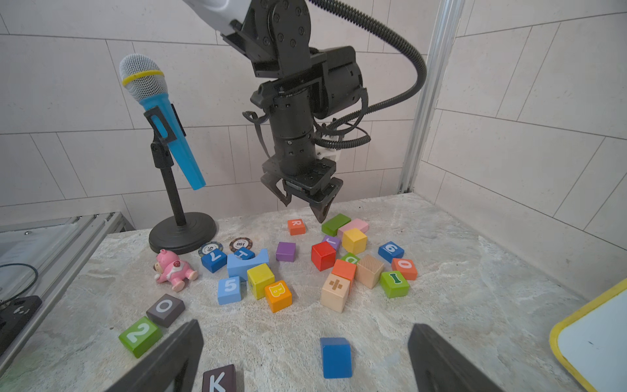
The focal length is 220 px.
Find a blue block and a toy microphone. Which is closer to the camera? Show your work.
Blue block: at (334, 346), depth ≈ 24.1 cm
Toy microphone: at (140, 72), depth ≈ 29.3 cm
Compare the depths: 24.1 < 29.3
Answer: blue block
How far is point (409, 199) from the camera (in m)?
0.581
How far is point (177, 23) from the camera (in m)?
0.393
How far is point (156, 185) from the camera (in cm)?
50.8
